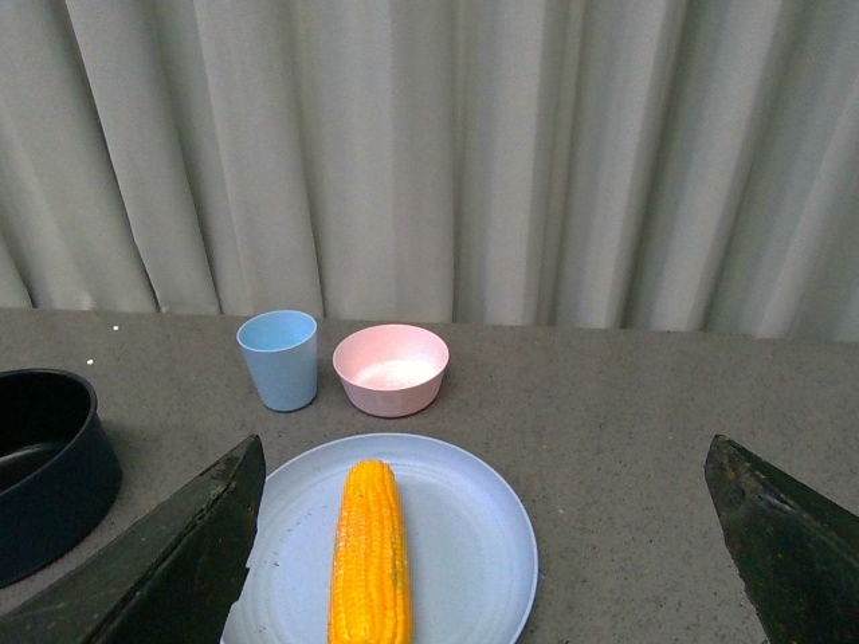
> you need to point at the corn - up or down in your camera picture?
down
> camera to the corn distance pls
320 mm
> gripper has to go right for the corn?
no
